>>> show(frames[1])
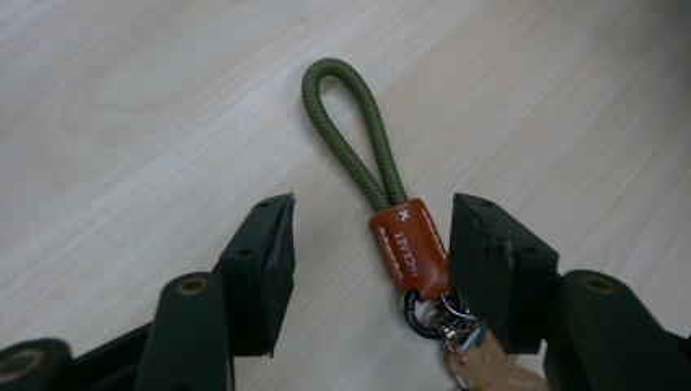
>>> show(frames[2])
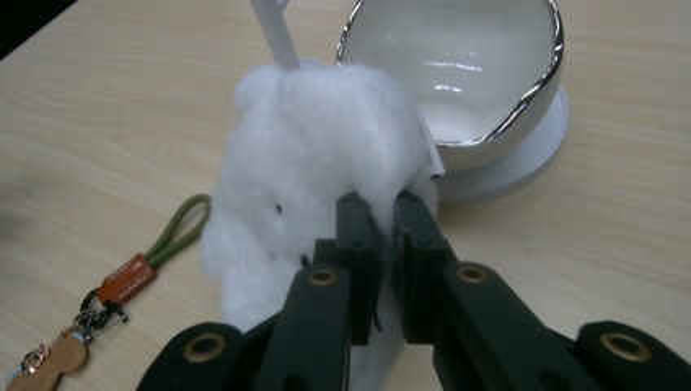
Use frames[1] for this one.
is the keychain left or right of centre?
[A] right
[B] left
A
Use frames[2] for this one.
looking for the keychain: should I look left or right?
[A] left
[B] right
A
